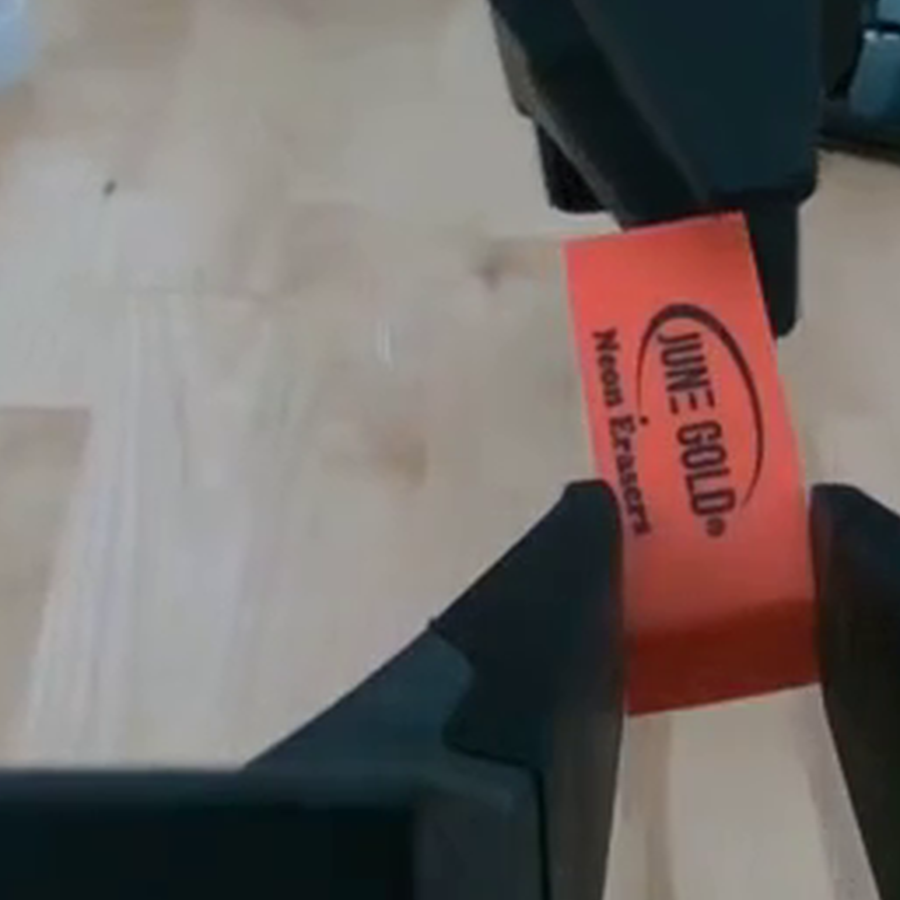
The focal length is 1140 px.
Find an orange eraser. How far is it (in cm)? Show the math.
Position in the image: (691, 425)
Edge pixels: (662, 227), (730, 698)
Size in the image = √((730 − 662)² + (698 − 227)²) = 476 px
Actual size ≈ 4.8 cm
Distance from the camera = focal length × actual size ÷ size in the image = 1140 × 4.8 ÷ 476 = 11.5 cm
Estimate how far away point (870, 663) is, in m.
0.087
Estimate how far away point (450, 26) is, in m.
0.469
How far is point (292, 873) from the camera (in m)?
0.036
